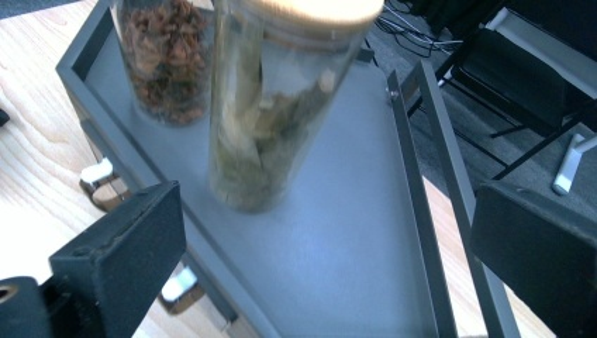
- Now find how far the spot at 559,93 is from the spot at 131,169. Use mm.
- That's roughly 1398 mm.
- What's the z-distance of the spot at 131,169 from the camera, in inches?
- Close to 8.0 in.
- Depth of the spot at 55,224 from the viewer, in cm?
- Roughly 30.7 cm from the viewpoint.
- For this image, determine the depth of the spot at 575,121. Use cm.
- I'd estimate 99.1 cm.
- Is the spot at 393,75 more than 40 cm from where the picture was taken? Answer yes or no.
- No.
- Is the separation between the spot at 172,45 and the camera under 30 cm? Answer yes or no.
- Yes.
